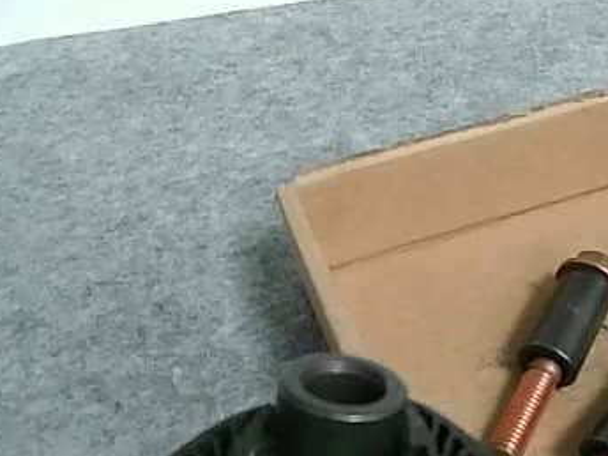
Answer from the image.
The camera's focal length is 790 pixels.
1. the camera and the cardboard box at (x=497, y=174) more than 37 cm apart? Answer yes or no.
no
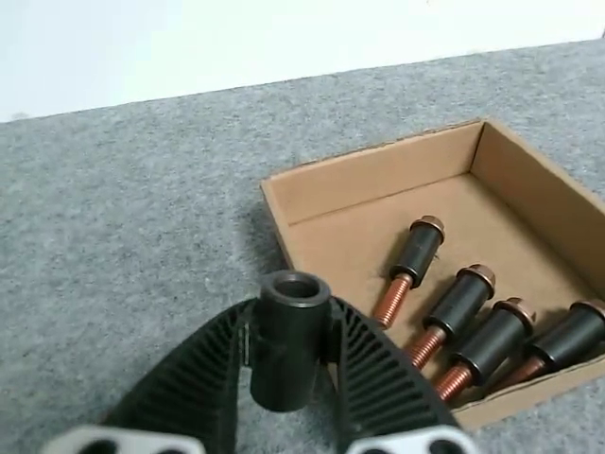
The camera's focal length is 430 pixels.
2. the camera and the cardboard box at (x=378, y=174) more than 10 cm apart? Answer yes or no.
yes
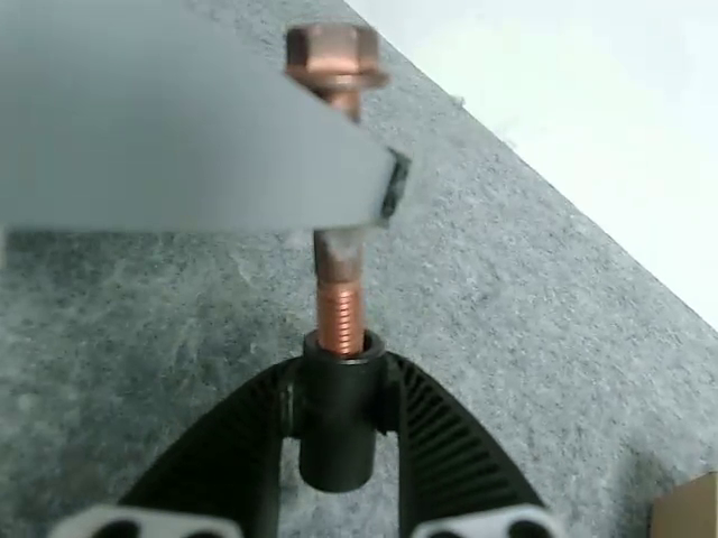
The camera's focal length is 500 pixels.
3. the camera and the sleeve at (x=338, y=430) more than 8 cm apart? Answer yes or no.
yes
